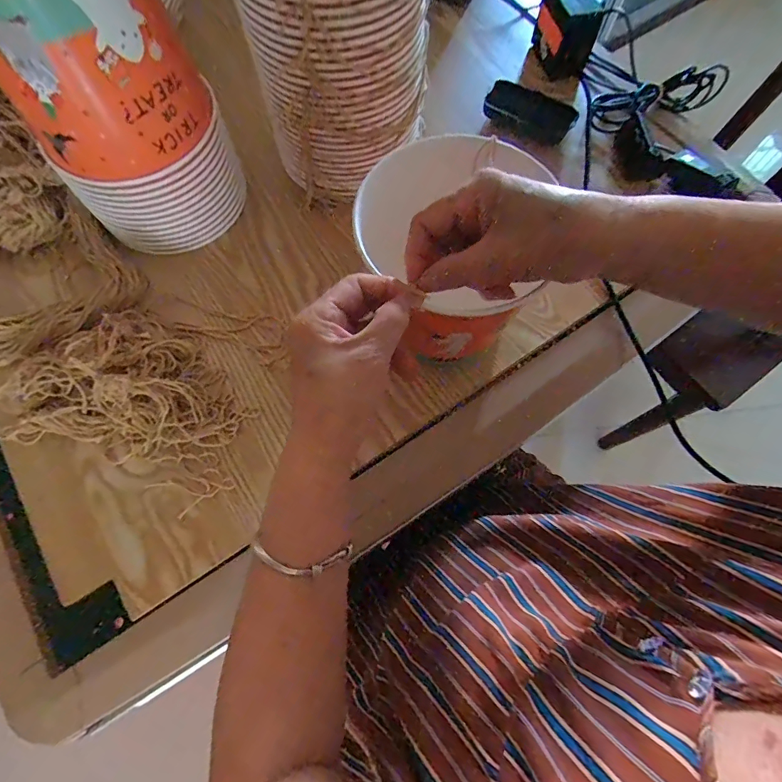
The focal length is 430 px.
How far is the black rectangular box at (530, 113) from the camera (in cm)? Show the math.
Opposite edges: (485, 96), (570, 131)
Real span ≈ 11.1 cm
Span in the image = √((570 - 485)² + (131 - 96)²) = 92 px
Depth = focal length × real span / span in the image = 430 × 11.1 / 92 = 51.9 cm
